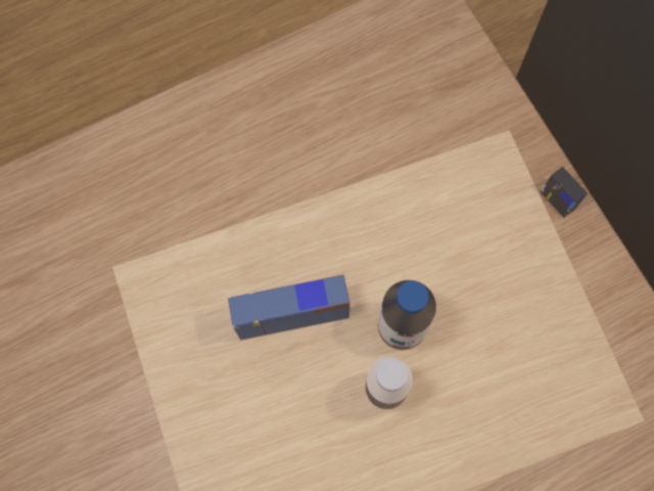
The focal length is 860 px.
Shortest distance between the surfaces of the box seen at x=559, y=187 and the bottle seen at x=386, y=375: 0.265 meters
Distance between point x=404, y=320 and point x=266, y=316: 0.145 meters
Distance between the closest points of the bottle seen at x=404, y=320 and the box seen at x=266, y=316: 0.032 meters
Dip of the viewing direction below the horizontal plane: 73 deg
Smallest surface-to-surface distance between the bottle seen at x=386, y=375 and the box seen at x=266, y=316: 0.066 meters
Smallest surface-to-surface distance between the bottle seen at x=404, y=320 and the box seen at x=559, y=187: 0.200 meters
